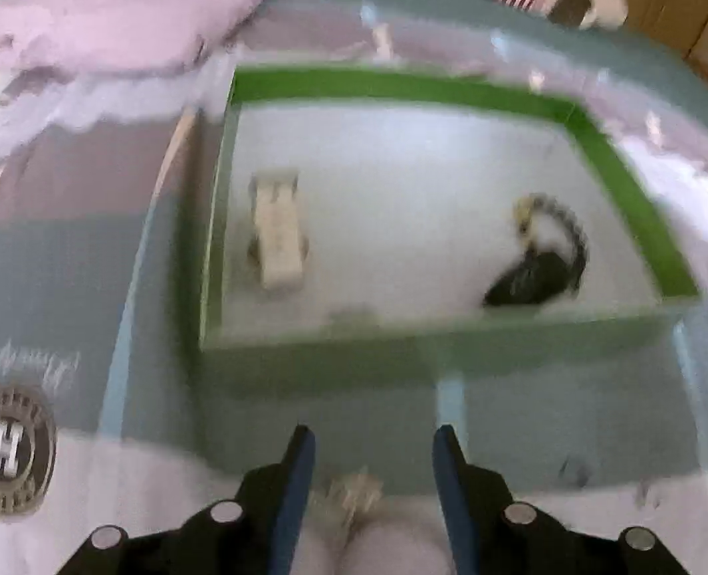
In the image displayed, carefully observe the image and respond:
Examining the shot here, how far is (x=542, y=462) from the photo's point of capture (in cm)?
19.2

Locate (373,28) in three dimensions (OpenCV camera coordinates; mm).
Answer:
(21, -340, 459)

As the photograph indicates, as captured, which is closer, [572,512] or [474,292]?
[572,512]

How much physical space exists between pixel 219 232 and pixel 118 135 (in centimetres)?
22.2

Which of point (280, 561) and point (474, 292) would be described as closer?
point (280, 561)

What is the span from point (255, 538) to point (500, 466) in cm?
16.0

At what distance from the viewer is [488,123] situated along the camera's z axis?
30.6 cm

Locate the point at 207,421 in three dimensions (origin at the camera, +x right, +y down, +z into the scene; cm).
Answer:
(-7.4, 6.4, 18.6)

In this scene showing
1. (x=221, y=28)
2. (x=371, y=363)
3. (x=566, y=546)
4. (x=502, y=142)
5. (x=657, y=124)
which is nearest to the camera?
(x=566, y=546)

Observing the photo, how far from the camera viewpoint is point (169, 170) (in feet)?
0.837

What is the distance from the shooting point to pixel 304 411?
0.645 feet

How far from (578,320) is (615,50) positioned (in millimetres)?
945

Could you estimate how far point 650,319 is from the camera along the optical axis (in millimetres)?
181

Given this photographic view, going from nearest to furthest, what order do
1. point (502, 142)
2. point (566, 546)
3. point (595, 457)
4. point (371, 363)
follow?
point (566, 546) → point (371, 363) → point (595, 457) → point (502, 142)

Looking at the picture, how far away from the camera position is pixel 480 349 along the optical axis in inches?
7.01

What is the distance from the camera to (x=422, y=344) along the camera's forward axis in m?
0.163

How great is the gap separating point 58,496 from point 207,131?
0.917 ft

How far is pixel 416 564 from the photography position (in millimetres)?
159

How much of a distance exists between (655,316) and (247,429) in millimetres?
224

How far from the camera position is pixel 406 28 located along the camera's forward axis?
18.57 inches

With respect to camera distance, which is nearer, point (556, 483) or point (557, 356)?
point (556, 483)

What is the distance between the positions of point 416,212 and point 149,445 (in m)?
0.218

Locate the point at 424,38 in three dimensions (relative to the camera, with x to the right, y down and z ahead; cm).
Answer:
(8.7, -32.9, 46.1)
